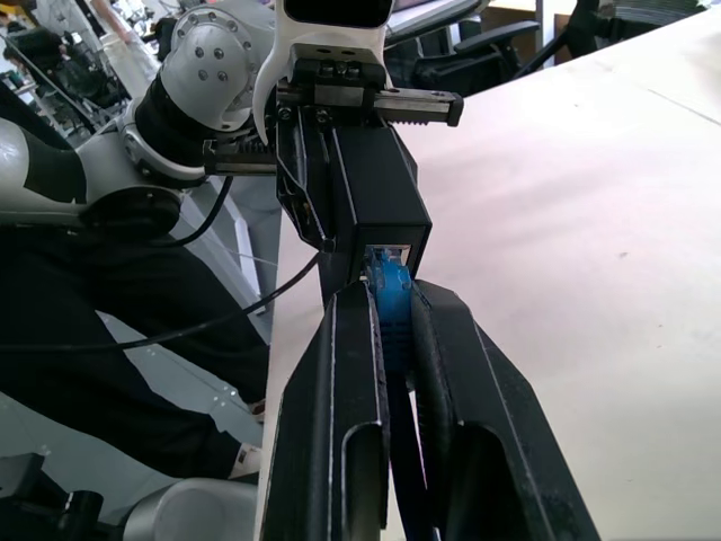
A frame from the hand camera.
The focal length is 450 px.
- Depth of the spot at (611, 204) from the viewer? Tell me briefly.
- Somewhere near 30.9 cm.
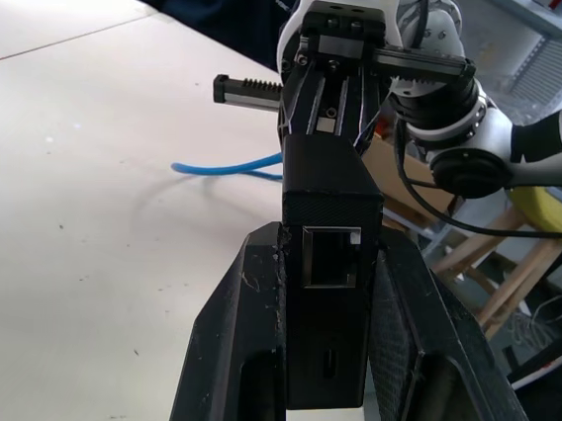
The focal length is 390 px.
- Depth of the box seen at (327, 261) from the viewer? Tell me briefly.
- Somewhere near 8.0 cm.
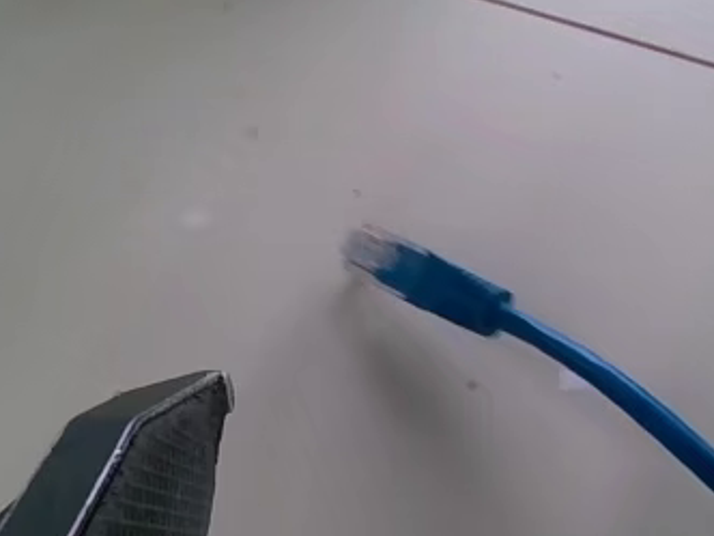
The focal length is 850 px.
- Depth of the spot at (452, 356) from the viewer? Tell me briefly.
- Somewhere near 15.8 cm.
